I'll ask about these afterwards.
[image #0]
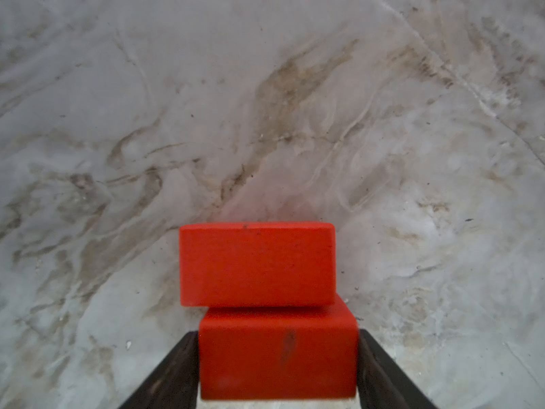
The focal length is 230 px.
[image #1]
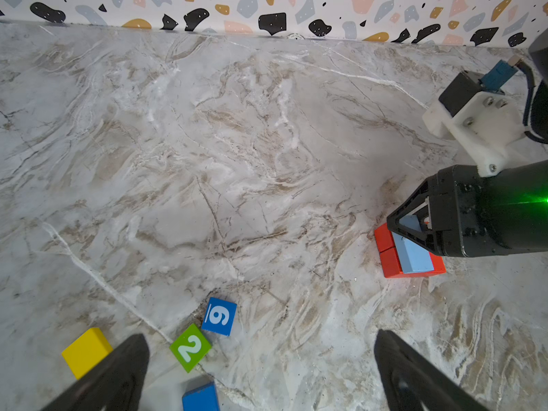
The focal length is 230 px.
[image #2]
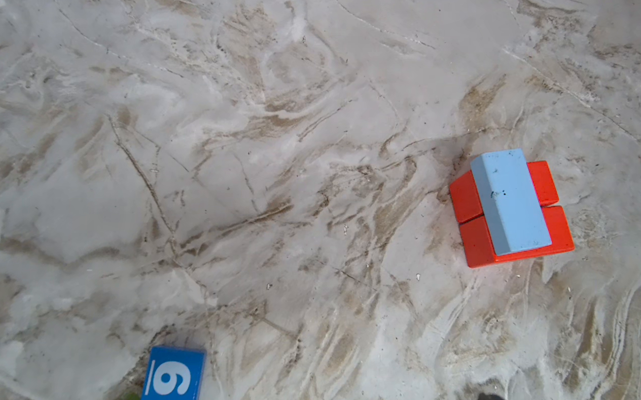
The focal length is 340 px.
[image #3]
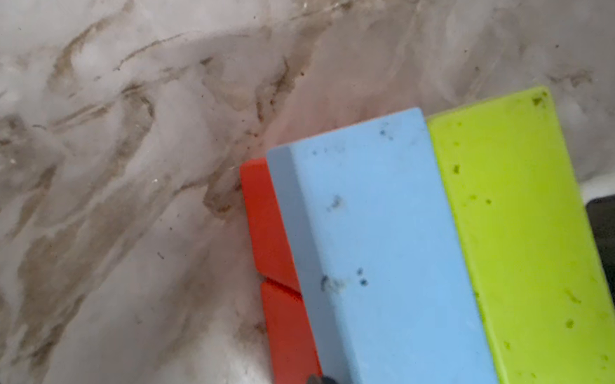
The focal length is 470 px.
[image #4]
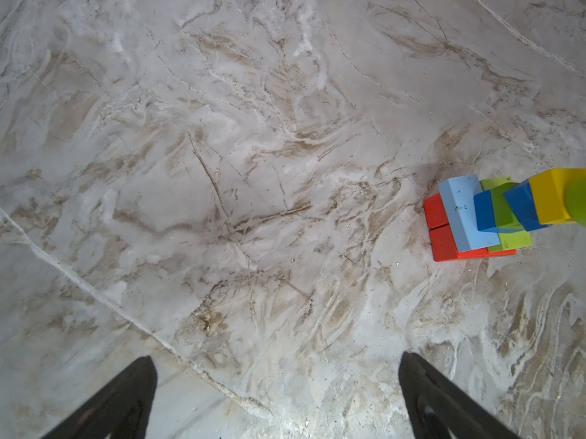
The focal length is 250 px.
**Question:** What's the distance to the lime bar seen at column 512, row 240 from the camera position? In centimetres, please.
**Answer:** 22.1

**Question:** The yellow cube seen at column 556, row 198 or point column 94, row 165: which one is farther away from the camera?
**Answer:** point column 94, row 165

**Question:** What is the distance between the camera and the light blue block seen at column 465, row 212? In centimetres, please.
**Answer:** 22.0

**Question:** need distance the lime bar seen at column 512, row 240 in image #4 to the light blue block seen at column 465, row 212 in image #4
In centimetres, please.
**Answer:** 4.4

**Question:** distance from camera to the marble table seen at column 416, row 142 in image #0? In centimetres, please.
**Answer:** 11.5

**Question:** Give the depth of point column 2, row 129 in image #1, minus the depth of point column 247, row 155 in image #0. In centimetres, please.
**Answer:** 17.6

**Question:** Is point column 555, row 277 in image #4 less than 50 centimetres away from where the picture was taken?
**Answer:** yep

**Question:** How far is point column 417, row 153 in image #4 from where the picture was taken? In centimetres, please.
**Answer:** 28.3

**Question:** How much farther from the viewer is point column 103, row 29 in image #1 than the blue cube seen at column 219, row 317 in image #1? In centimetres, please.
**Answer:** 17.0

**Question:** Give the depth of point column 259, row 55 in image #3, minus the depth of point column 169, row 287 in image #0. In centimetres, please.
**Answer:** 2.1

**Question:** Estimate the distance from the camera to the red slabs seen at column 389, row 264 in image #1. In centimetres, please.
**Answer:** 28.8

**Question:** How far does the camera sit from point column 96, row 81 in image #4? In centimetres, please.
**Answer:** 24.3

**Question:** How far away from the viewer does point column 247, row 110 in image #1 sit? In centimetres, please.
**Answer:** 37.5

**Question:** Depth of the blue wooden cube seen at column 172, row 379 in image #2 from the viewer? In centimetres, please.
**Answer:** 18.4

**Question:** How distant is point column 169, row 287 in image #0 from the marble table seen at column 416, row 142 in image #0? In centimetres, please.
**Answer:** 14.2

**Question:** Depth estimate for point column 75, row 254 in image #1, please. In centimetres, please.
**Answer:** 24.6

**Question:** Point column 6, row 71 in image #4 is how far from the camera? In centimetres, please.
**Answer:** 23.1

